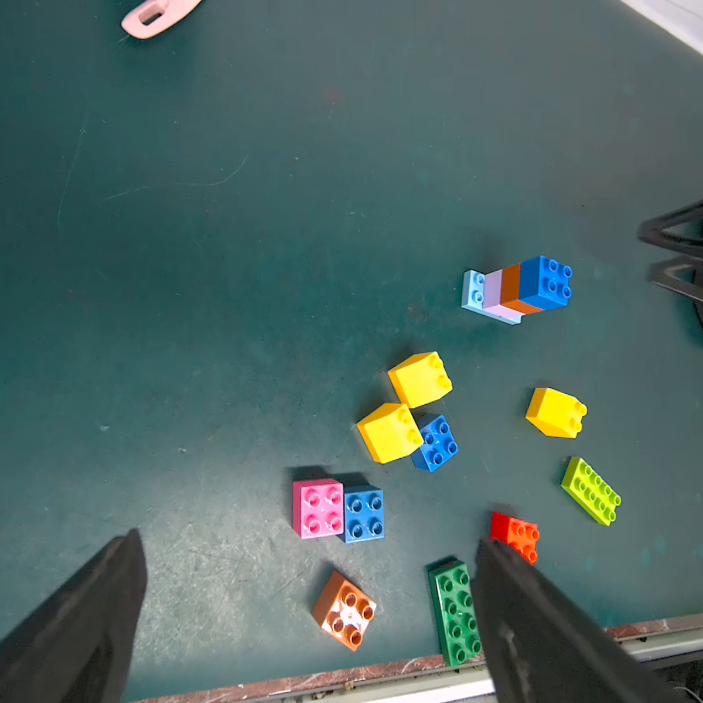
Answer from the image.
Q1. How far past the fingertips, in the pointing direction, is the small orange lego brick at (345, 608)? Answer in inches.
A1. 3.9 in.

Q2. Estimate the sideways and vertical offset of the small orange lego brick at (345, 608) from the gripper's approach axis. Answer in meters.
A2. Right by 0.024 m and down by 0.184 m.

